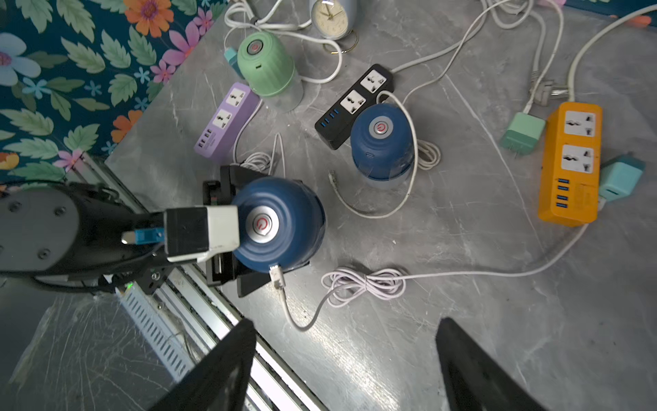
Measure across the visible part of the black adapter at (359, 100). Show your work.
Physical size ≈ 16.1 cm
Edge pixels: (322, 139), (389, 71)
Size in the image = √((389 − 322)² + (139 − 71)²) = 95 px
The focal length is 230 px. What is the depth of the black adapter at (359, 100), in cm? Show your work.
Distance from the camera = focal length × physical size / size in the image = 230 × 16.1 / 95 = 39.0 cm
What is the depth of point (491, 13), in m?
0.421
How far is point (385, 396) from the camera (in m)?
0.306
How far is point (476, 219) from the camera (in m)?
0.338
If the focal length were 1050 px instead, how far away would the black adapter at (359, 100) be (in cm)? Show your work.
Distance from the camera = focal length × physical size / size in the image = 1050 × 16.1 / 95 = 177.9 cm
